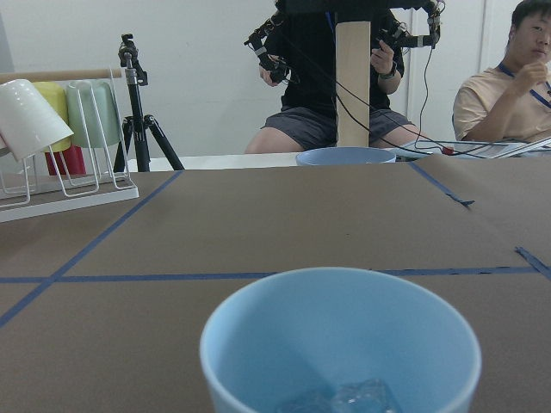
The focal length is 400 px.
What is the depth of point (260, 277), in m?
0.33
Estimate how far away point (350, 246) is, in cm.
37.5
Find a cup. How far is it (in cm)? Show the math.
Pixel: (31, 126)
Endpoints: (8, 83), (44, 147)
Apparent span = sqrt((44 - 8)**2 + (147 - 83)**2) = 73 px
True span ~ 8.6 cm
Distance from the camera = focal length * true span / apparent span = 400 * 8.6 / 73 = 47.1 cm
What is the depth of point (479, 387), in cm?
20.4
